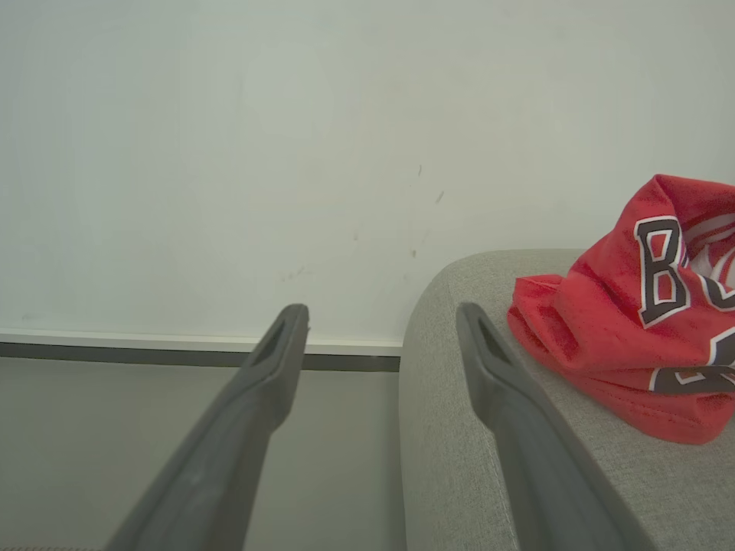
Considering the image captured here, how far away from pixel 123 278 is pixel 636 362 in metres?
0.698

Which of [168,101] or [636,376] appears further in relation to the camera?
[168,101]

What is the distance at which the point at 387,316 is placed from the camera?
63.2 centimetres

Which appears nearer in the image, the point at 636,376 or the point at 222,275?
the point at 636,376

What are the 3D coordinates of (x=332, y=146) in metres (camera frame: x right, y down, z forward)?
(-0.046, -0.170, 0.510)

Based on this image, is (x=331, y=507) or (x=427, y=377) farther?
(x=331, y=507)

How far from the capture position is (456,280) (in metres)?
0.382

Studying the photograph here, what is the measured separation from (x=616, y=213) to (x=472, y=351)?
0.564m

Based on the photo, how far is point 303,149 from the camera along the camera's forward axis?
0.514 meters

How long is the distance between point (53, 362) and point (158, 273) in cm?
31.3

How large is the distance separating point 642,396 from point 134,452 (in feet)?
2.134

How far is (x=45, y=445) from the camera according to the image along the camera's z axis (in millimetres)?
554

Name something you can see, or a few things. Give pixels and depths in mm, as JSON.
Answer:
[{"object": "dark skirting strip", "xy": [134, 353], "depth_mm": 699}, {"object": "pale wall", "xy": [211, 152], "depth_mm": 523}, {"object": "lettered red garment", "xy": [670, 328], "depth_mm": 180}]

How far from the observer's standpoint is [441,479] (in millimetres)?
248

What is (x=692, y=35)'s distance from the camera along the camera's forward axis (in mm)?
417

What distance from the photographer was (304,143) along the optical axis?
0.510 m

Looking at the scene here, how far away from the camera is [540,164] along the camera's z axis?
0.502 m

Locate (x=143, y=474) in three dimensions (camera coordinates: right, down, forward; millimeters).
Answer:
(-321, 285, 520)
